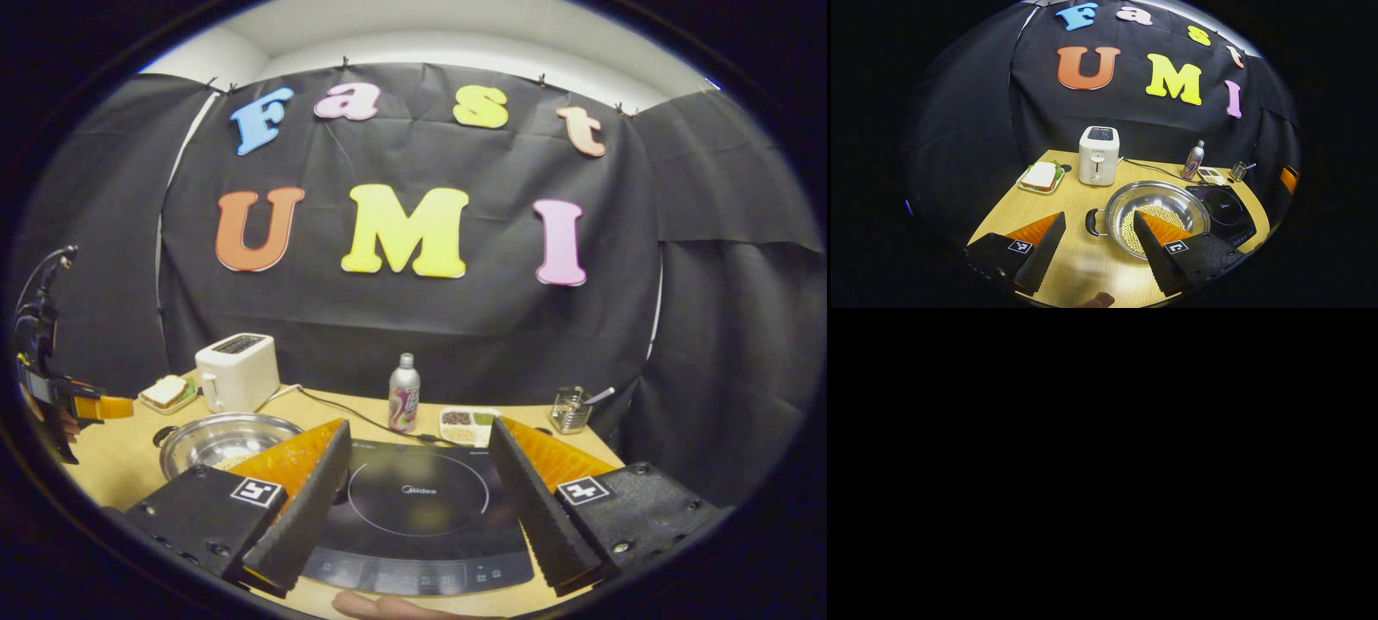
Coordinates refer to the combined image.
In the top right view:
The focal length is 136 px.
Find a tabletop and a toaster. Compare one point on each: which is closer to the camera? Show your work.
Tabletop: at (1018, 209), depth: about 29.1 cm
Toaster: at (1098, 155), depth: about 37.7 cm
Compare the depths: 29.1 < 37.7
Closer: tabletop
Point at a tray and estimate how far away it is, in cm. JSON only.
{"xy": [1058, 180], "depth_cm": 41.8}
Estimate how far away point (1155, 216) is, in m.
0.320
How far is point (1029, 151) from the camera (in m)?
0.672
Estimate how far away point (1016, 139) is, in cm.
60.0
